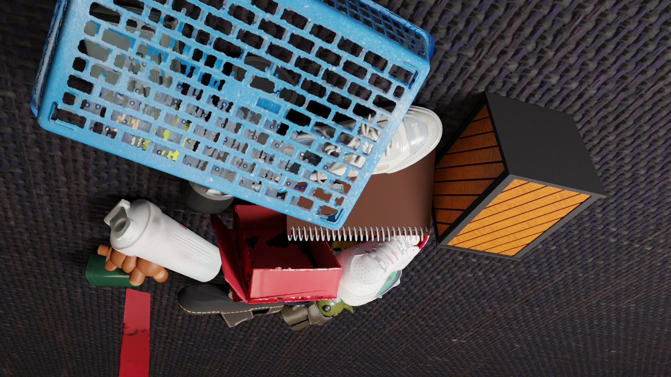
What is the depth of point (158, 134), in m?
0.629
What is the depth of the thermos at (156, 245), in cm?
84.9
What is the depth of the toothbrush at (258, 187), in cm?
65.9
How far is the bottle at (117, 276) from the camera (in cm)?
94.9
